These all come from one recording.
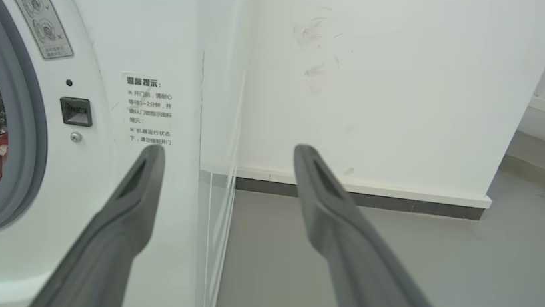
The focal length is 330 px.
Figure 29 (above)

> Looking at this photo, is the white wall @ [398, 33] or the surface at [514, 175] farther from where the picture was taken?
the surface at [514, 175]
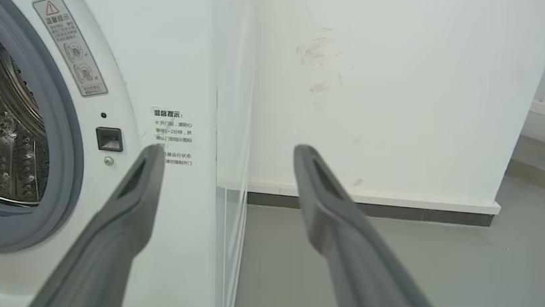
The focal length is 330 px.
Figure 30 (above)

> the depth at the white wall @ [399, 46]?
~82.0 centimetres
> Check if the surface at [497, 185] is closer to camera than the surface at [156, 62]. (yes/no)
no
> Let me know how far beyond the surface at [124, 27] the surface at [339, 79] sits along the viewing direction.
~64.3 centimetres
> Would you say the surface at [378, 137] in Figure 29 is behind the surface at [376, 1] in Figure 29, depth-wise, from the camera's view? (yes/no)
yes
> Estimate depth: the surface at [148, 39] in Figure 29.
~18.7 centimetres
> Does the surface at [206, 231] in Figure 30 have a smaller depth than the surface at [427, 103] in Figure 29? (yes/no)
yes
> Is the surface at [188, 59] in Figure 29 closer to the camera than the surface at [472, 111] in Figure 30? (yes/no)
yes
